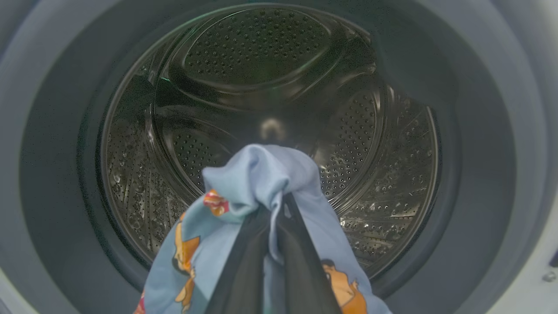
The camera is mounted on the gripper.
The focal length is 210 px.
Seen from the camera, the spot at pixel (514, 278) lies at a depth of 4.8in.
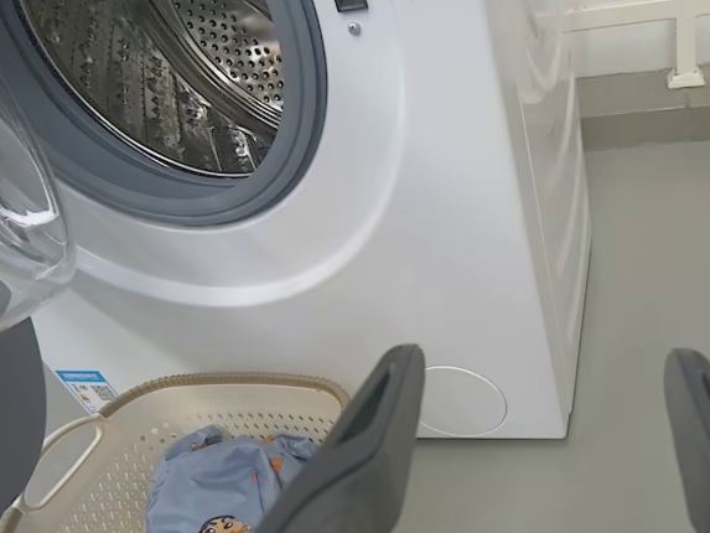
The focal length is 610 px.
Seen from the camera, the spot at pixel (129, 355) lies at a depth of 28.5in.
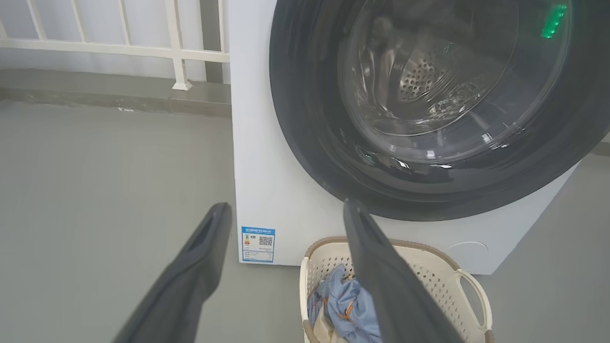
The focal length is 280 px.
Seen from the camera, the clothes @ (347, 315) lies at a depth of 19.1in.
